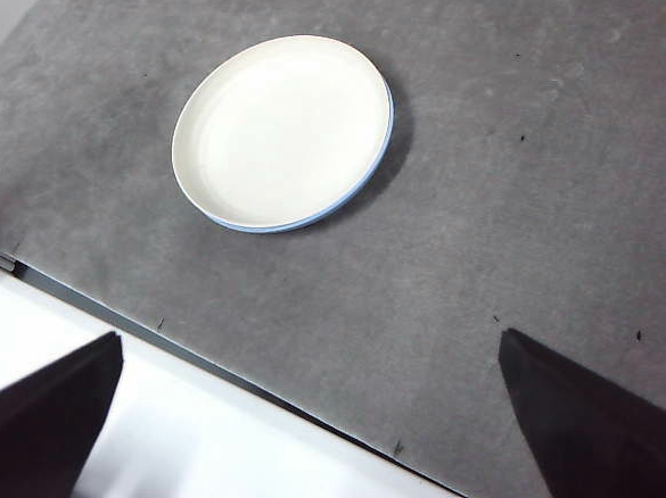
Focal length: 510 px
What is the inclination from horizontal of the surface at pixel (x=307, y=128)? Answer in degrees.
About 2 deg.
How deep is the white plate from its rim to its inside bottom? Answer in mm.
About 24 millimeters.
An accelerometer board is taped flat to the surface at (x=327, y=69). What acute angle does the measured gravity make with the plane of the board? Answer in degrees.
About 57 deg.
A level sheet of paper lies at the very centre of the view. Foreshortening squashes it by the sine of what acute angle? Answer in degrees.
About 59 deg.
